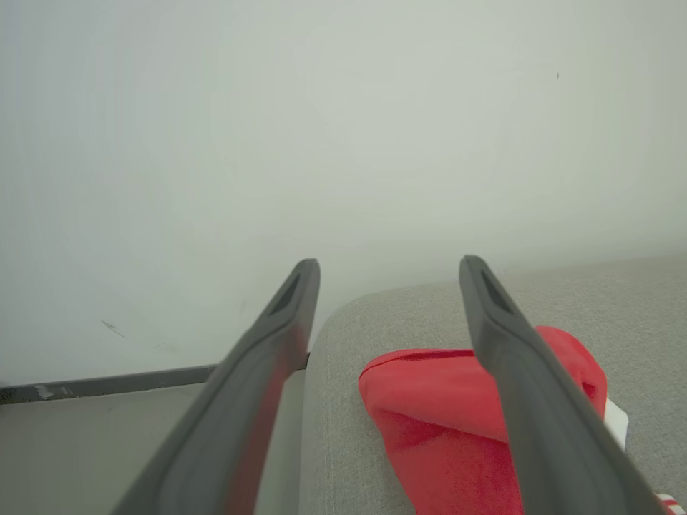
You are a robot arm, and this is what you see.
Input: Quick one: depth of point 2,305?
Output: About 0.73 m.
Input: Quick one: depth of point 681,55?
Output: About 0.59 m.
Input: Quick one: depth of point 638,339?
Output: About 0.34 m.
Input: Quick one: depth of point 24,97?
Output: About 0.56 m.
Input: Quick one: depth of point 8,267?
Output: About 0.69 m.
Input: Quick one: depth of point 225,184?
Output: About 0.65 m.
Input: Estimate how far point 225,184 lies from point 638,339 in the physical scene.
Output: About 0.64 m.
